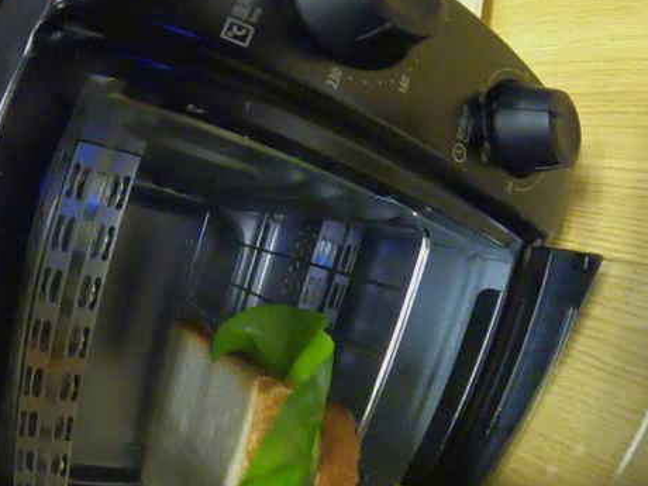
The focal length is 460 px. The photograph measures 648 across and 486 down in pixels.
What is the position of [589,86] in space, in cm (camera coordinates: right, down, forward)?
(13.4, -9.5, 19.1)

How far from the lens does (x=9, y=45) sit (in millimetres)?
391

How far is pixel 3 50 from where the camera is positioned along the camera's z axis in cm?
38.8

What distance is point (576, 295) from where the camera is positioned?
6.32 inches

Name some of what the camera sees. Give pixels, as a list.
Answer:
- sandwich (257, 451)
- toaster oven (243, 254)

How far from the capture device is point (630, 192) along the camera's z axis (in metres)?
0.168

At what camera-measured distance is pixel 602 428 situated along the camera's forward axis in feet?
0.482

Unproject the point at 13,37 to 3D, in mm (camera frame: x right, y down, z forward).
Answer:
(-332, -293, 391)

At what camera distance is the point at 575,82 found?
19.7 cm

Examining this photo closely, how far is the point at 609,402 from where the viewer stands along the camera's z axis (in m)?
0.150

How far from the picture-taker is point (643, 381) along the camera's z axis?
0.462 ft
